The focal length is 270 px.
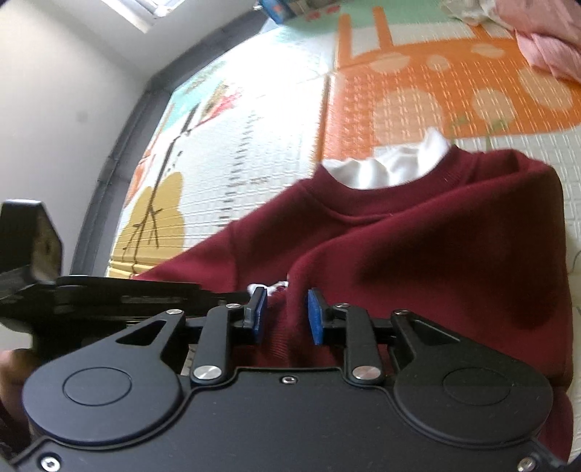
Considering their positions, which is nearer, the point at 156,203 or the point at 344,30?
the point at 344,30

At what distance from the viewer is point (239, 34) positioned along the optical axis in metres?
1.099

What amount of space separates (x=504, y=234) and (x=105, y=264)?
156.8 cm

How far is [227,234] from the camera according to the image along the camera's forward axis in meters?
0.259

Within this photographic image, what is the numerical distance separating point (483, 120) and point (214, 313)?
10.33 inches

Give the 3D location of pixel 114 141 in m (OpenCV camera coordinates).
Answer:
(-1.003, -0.527, 1.261)

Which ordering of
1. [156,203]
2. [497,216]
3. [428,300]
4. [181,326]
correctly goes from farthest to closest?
[156,203] → [428,300] → [497,216] → [181,326]

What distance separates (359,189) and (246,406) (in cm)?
18.5

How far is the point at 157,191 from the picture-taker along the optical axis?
468mm

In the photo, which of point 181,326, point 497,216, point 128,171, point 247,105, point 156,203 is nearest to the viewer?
point 181,326

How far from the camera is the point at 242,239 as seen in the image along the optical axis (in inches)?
9.74

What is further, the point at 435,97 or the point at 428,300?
the point at 435,97

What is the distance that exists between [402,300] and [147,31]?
169.8 centimetres

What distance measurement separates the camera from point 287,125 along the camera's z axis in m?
0.320

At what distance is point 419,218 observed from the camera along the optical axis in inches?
5.96

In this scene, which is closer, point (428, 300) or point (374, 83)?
point (428, 300)

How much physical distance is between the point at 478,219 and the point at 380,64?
251 mm

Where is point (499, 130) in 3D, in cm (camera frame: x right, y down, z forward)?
(18.7, -9.2, 17.8)

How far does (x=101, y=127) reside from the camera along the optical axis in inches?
46.48

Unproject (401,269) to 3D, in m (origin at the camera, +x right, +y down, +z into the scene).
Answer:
(0.069, 0.022, 0.160)

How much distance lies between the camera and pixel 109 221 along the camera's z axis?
125.0cm

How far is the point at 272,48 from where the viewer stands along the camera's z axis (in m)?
0.460

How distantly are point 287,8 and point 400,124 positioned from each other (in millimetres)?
466
